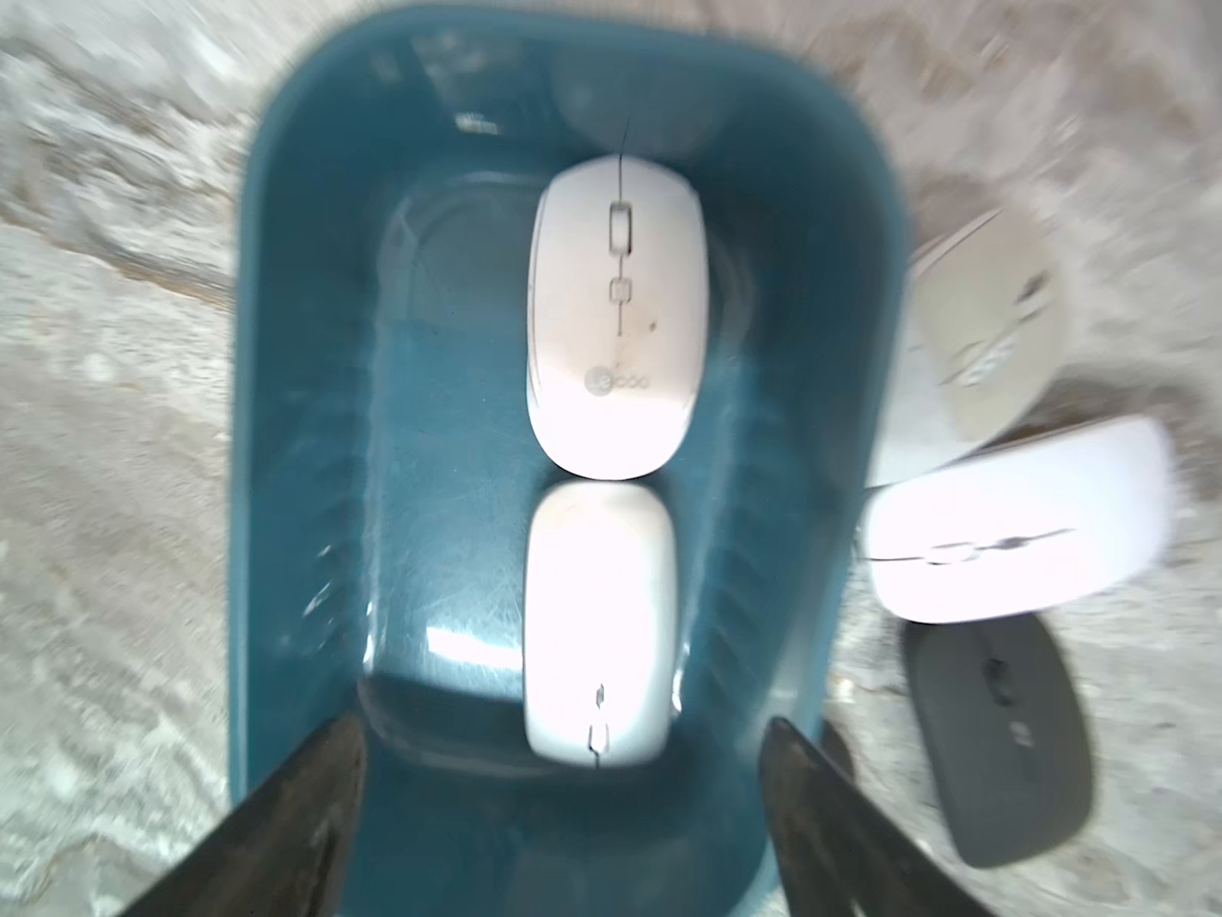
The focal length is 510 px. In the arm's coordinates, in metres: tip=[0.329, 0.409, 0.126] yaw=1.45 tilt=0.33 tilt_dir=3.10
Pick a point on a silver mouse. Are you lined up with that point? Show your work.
Silver mouse: at (598, 618)
Going straight down, the gripper lands at: (572, 570)
Gap right in the picture ≈ 0.010 m
Gap up in the picture ≈ -0.018 m
Picture right, in the arm's axes = (cos(yaw), sin(yaw)) = (cos(1.45), sin(1.45)) = (0.121, 0.993)
Picture up, in the arm's axes = (-sin(yaw), cos(yaw)) = (-0.993, 0.121)
Move = gap right * picture right + gap up * picture up = 0.010 * (0.121, 0.993) + (-0.018) * (-0.993, 0.121) = (0.019, 0.008) m
New position = tip + move = (0.329, 0.409) + (0.019, 0.008) = (0.348, 0.417) m
Length of the move = sqrt(0.019^2 + 0.008^2) = 0.021 m
Lined up (within 0.02 m)? 0.021 >= 0.02, so no
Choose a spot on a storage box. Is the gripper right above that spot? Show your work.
Storage box: at (284, 396)
Going straight down, the gripper lands at: (572, 570)
Gap right in the picture ≈ -0.083 m
Gap up in the picture ≈ 0.057 m
Picture right, in the arm's axes = (cos(yaw), sin(yaw)) = (cos(1.45), sin(1.45)) = (0.121, 0.993)
Picture up, in the arm's axes = (-sin(yaw), cos(yaw)) = (-0.993, 0.121)
Move = gap right * picture right + gap up * picture up = -0.083 * (0.121, 0.993) + 0.057 * (-0.993, 0.121) = (-0.067, -0.076) m
New position = tip + move = (0.329, 0.409) + (-0.067, -0.076) = (0.262, 0.333) m
Length of the move = sqrt((-0.067)^2 + (-0.076)^2) = 0.101 m
Lined up (within 0.02 m)? 0.101 >= 0.02, so no
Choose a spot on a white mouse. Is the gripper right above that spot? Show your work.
White mouse: at (619, 319)
Going straight down, the gripper lands at: (572, 570)
Gap right in the picture ≈ 0.014 m
Gap up in the picture ≈ 0.080 m
Picture right, in the arm's axes = (cos(yaw), sin(yaw)) = (cos(1.45), sin(1.45)) = (0.121, 0.993)
Picture up, in the arm's axes = (-sin(yaw), cos(yaw)) = (-0.993, 0.121)
Move = gap right * picture right + gap up * picture up = 0.014 * (0.121, 0.993) + 0.080 * (-0.993, 0.121) = (-0.078, 0.024) m
New position = tip + move = (0.329, 0.409) + (-0.078, 0.024) = (0.251, 0.433) m
Length of the move = sqrt((-0.078)^2 + 0.024^2) = 0.082 m
Lined up (within 0.02 m)? 0.082 >= 0.02, so no
